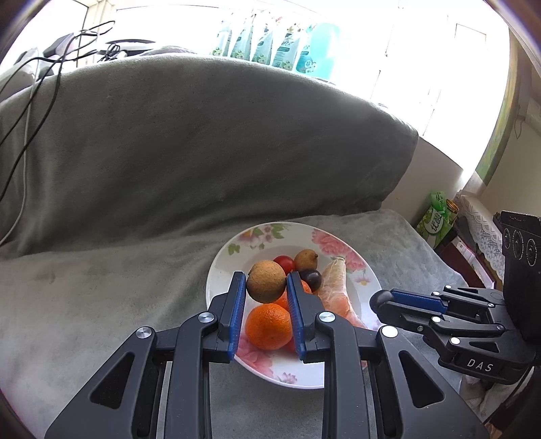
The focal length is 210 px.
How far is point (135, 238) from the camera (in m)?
0.221
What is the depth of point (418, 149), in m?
0.361
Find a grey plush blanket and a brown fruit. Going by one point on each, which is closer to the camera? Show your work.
Grey plush blanket: pixel (169, 152), depth ≈ 18.5 cm
Brown fruit: pixel (266, 281), depth ≈ 11.6 cm
Comparison: 11.6 < 18.5
Closer to the camera: brown fruit
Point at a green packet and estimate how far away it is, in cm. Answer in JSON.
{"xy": [434, 223], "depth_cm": 55.5}
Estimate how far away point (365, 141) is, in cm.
27.6
